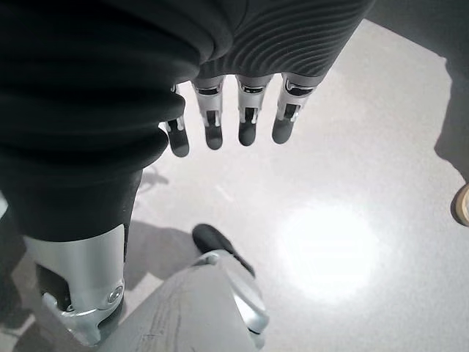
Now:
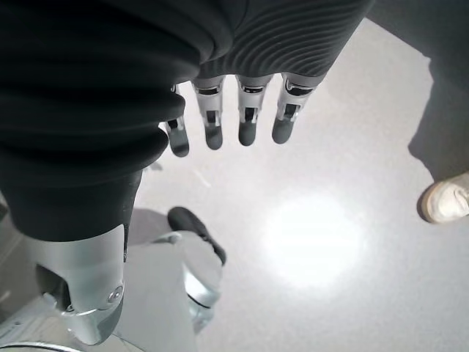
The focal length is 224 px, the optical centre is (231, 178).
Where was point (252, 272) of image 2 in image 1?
[282, 289]
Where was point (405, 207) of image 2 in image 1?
[439, 212]
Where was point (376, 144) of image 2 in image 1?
[400, 148]
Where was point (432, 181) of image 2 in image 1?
[464, 182]
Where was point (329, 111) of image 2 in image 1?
[348, 118]
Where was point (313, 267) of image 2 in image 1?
[346, 280]
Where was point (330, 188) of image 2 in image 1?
[356, 196]
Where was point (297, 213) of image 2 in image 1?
[324, 224]
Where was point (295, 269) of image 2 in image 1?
[328, 284]
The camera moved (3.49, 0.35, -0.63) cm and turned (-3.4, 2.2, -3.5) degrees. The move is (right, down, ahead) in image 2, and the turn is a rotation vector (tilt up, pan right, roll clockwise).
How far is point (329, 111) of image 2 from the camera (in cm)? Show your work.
Match in image 1: (348, 118)
Lens distortion: small
Corrected for the turn = (348, 118) rotated by (3.4, -2.2, 3.5) degrees = (343, 112)
Parallax in x = 343 - 329 = 14 px
Pixels from centre = 343 - 231 = 112 px
Depth = (focal length × move right - pixels from centre × move ahead) / parallax = (224 × 3.49 - 112 × (-0.63)) / 14 = (781.76 - (-70.56)) / 14 = 852.32 / 14 = 60.9 cm
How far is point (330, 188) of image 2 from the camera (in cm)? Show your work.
Match in image 1: (356, 196)
Lens distortion: small
Corrected for the turn = (356, 196) rotated by (3.4, -2.2, 3.5) degrees = (344, 190)
Parallax in x = 344 - 330 = 14 px
Pixels from centre = 344 - 231 = 113 px
Depth = (focal length × move right - pixels from centre × move ahead) / parallax = (224 × 3.49 - 113 × (-0.63)) / 14 = (781.76 - (-71.19)) / 14 = 852.95 / 14 = 60.9 cm
